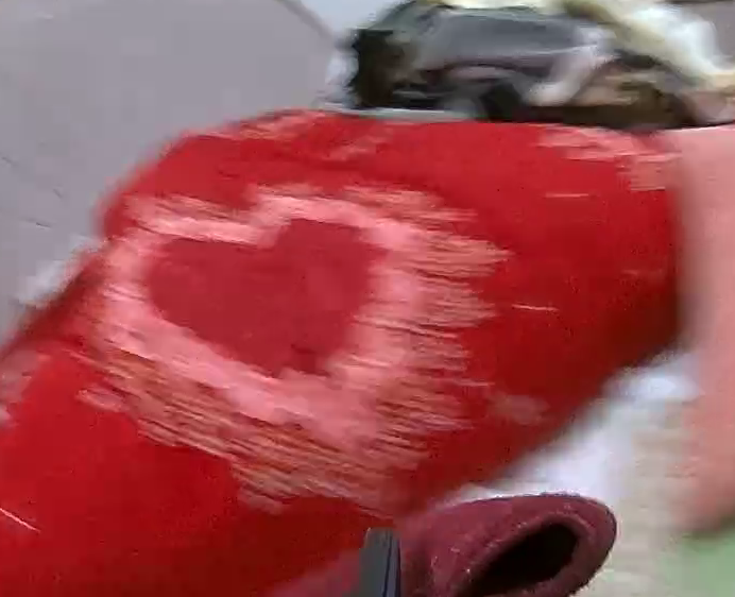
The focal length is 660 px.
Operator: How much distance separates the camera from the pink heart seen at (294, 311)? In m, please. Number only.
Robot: 0.506
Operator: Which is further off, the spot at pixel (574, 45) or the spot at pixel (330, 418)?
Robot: spot at pixel (574, 45)
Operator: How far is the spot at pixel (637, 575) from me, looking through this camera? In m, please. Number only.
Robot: 0.377
